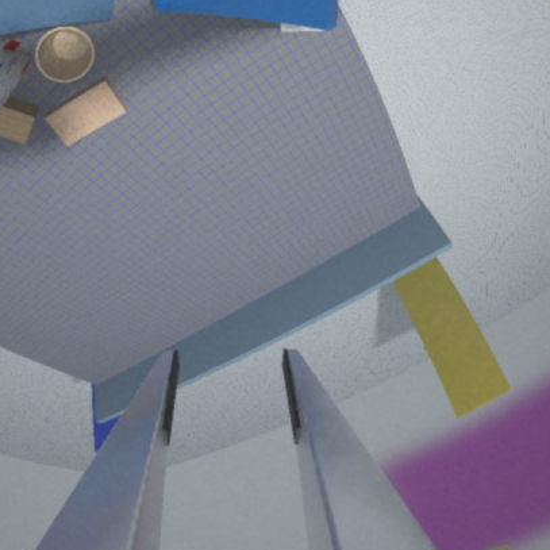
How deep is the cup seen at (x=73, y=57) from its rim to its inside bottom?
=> About 47mm
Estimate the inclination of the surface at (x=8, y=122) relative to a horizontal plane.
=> About 0°
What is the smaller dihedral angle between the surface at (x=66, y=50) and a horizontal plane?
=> About 1°
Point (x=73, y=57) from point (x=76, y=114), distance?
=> About 78mm
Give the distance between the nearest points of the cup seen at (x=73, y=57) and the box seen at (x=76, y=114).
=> About 35mm
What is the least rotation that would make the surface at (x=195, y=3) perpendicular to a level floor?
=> About 44°
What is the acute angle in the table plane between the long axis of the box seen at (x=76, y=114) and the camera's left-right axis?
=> About 17°
